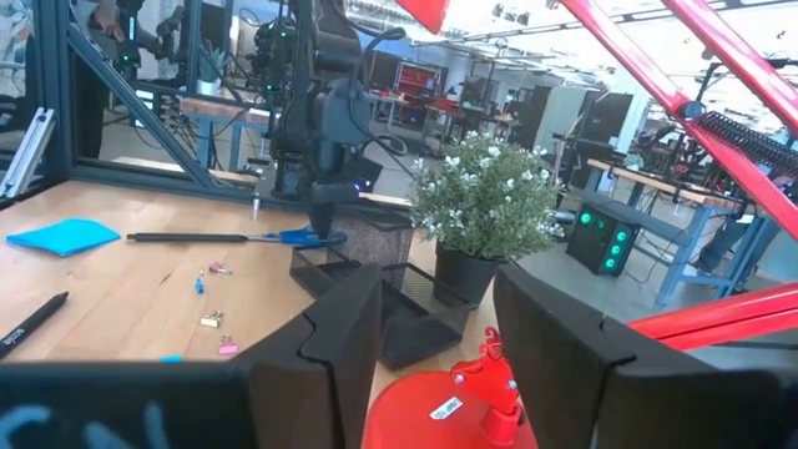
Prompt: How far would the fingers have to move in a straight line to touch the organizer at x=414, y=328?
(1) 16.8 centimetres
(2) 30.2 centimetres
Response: (2)

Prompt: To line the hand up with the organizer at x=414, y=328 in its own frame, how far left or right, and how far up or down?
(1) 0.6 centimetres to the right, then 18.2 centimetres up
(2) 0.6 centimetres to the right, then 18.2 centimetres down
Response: (2)

